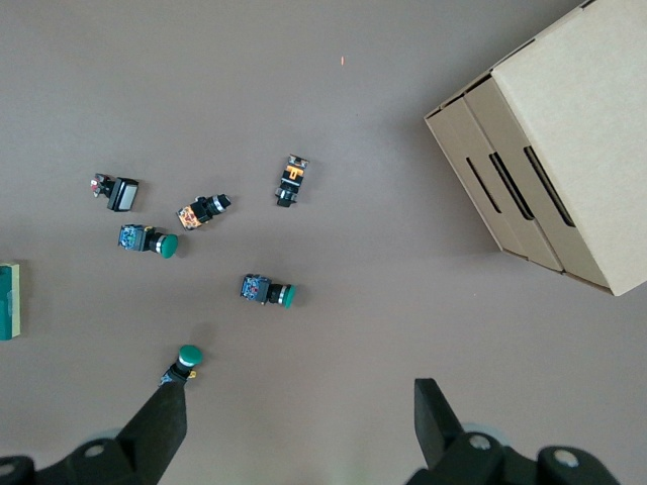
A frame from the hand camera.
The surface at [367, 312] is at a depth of 0.633m.
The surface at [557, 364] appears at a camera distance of 0.644m.
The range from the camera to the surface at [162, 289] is 0.627m.
